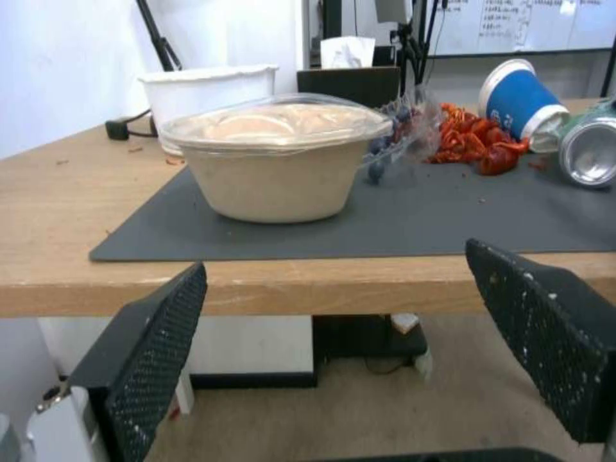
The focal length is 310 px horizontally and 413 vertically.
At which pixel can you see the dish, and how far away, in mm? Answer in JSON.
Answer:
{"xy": [276, 160], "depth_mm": 239}

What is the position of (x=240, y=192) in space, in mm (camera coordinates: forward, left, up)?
(267, 57, 26)

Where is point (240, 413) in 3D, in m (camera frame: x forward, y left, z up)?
(1.068, 0.231, -0.463)

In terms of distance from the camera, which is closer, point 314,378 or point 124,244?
point 124,244

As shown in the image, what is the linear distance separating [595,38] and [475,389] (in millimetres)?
2493

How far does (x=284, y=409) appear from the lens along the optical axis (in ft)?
3.518

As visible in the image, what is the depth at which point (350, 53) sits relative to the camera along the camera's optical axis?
72.7 centimetres

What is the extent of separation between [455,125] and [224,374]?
1012 millimetres

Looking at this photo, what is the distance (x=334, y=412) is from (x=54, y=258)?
956mm

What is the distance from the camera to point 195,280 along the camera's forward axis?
4.16 inches

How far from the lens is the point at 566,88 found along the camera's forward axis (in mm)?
2537

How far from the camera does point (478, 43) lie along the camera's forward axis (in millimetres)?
2295

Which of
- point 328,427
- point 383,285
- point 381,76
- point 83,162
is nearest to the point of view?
point 383,285

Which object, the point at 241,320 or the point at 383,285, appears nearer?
the point at 383,285

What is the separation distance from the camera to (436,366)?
1194 mm

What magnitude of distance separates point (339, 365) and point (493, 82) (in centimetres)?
93.4

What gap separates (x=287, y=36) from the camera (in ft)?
2.415

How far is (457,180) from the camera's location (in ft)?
1.186
